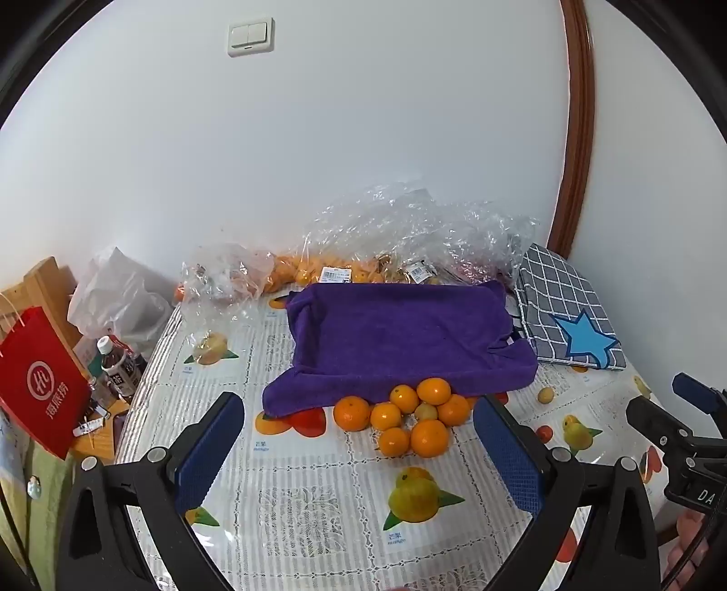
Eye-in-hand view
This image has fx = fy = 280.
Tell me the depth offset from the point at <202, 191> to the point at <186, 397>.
-17cm

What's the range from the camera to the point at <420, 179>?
55cm

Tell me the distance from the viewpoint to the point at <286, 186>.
51cm

